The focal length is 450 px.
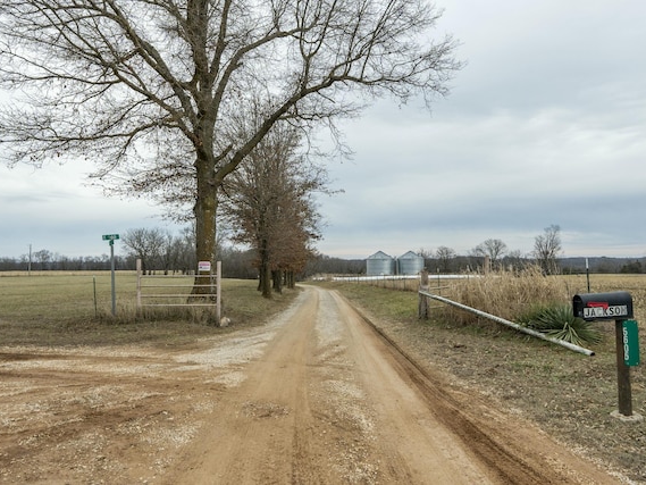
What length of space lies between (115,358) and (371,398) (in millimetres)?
5027

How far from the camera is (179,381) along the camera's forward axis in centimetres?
620

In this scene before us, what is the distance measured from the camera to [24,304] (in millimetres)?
21721

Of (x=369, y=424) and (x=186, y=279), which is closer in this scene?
(x=369, y=424)

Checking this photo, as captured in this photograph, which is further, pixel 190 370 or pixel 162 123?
pixel 162 123

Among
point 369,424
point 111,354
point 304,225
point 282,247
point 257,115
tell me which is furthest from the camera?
point 304,225

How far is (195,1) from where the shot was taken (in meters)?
14.0

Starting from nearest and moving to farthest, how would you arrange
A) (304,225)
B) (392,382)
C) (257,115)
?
(392,382) → (257,115) → (304,225)

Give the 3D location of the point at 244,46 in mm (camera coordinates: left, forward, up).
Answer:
(2659, 15220, 6672)

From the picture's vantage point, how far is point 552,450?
152 inches

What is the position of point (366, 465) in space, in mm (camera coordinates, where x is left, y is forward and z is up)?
(-343, 3544, -1768)

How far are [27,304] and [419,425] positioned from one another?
22.9m

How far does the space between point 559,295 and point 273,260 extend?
69.2ft

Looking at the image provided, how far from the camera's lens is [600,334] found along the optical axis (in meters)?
8.52

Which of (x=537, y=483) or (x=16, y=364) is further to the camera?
(x=16, y=364)

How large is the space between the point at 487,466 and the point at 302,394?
2.56 metres

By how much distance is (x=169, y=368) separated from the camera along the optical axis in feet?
23.3

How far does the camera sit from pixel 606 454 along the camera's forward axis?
3.72m

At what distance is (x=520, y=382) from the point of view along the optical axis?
6192mm

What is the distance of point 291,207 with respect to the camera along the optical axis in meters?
27.5

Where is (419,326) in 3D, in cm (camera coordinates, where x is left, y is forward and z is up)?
(-273, 1260, -238)

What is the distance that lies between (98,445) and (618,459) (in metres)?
4.37

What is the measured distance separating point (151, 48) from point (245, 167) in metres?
11.2
